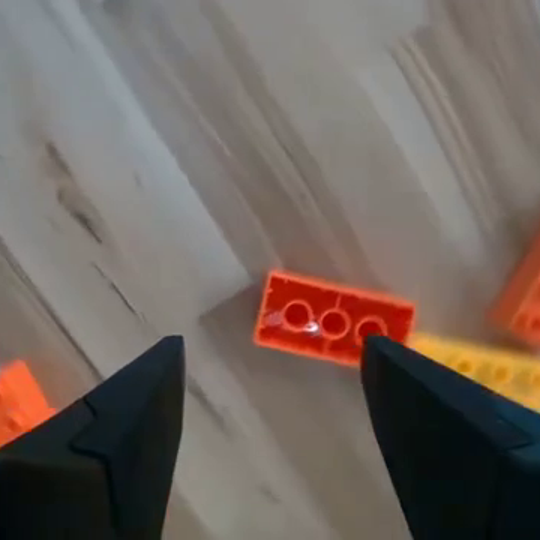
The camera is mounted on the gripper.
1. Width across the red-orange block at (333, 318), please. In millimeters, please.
Around 33 millimeters.
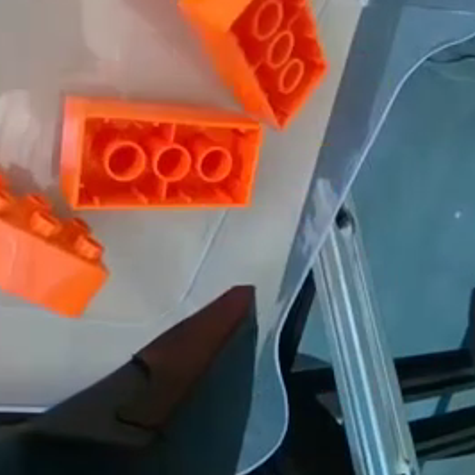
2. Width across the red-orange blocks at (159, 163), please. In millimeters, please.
Around 34 millimeters.
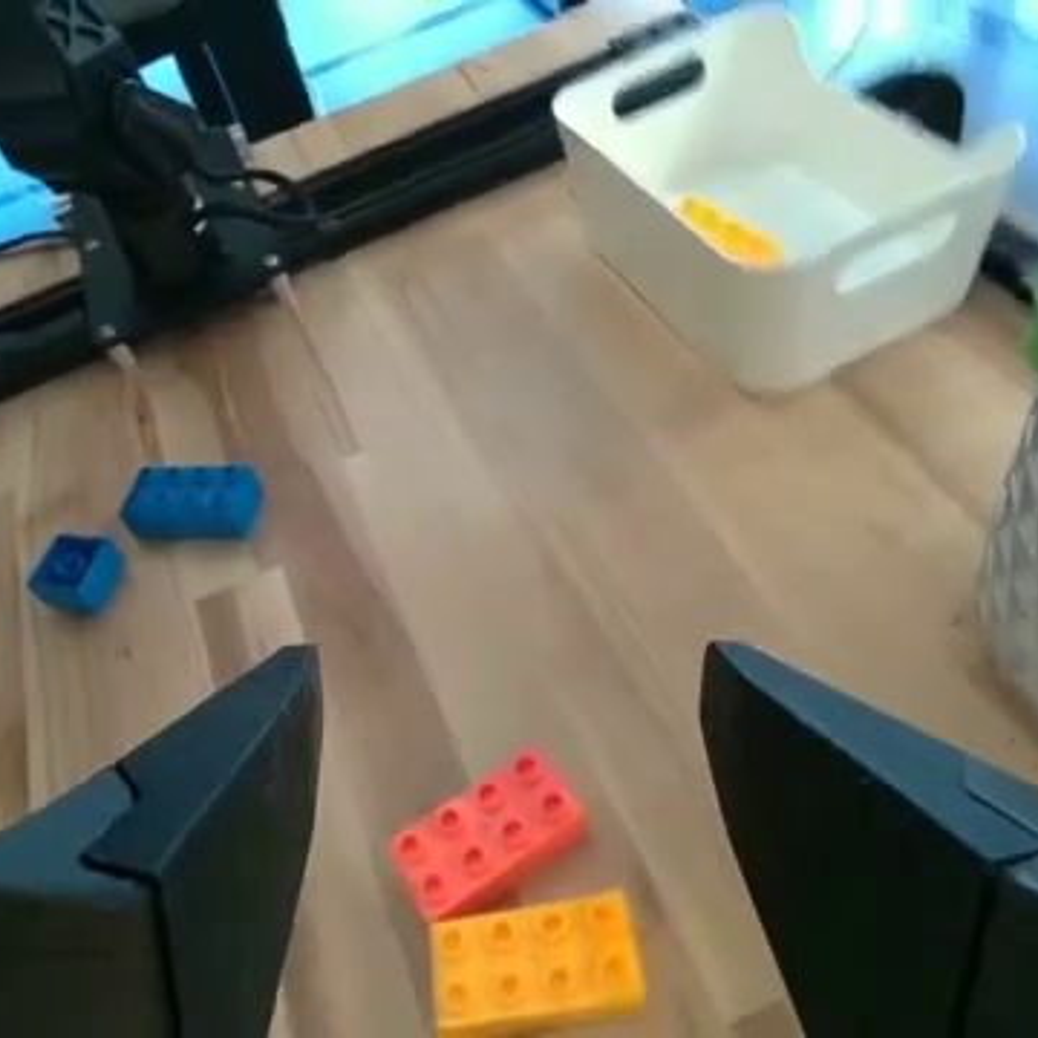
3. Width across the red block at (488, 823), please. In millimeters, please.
Around 37 millimeters.
